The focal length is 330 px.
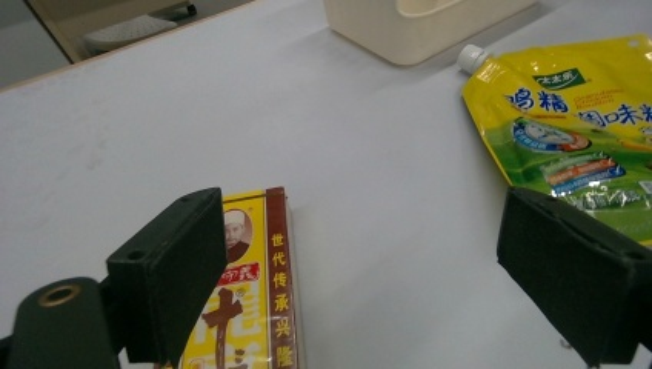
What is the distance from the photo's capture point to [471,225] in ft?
0.618

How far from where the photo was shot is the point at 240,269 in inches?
6.22

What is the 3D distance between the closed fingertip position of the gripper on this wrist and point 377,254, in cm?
7.7

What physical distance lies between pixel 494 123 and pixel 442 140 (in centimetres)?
3.4

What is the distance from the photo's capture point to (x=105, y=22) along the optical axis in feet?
3.779

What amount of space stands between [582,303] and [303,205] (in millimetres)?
157

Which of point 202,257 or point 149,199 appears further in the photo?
point 149,199

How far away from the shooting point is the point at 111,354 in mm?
47

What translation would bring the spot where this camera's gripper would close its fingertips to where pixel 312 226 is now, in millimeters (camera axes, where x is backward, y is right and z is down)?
(-84, -18, 17)

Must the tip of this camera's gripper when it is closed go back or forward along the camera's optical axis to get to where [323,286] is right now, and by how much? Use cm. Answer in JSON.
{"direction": "forward", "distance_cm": 5.9}

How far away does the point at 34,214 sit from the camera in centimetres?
22.5

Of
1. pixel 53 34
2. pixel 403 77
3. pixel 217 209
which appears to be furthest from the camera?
pixel 53 34

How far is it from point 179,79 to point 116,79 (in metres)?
0.071

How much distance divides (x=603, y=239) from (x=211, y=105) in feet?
0.930

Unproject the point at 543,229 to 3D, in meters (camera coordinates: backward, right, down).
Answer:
(-0.075, 0.049, 0.010)

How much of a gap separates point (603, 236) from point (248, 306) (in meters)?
0.128

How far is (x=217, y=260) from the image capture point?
8.8 centimetres

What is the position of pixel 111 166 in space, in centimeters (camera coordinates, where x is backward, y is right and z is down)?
(-24.9, -16.2, -1.4)

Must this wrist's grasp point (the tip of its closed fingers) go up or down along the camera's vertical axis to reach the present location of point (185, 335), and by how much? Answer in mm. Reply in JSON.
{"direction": "down", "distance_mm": 26}

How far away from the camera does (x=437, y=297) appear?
164mm

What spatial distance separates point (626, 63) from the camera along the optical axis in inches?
9.85

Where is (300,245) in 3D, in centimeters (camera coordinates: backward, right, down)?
(-19.1, -1.5, 3.4)

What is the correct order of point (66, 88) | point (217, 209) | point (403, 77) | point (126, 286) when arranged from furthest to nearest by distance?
point (66, 88) > point (403, 77) > point (217, 209) > point (126, 286)

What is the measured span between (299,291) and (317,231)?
37 millimetres

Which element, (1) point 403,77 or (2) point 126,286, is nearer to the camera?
(2) point 126,286

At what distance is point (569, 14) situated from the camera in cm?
33.3

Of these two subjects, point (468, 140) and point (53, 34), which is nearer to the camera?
point (468, 140)
